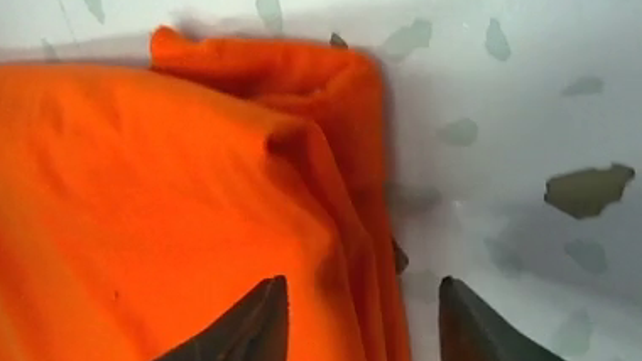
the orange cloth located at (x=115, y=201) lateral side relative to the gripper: left
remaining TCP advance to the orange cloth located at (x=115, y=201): 4.4 centimetres
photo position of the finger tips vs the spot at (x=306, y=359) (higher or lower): higher
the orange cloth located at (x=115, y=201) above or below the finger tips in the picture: above
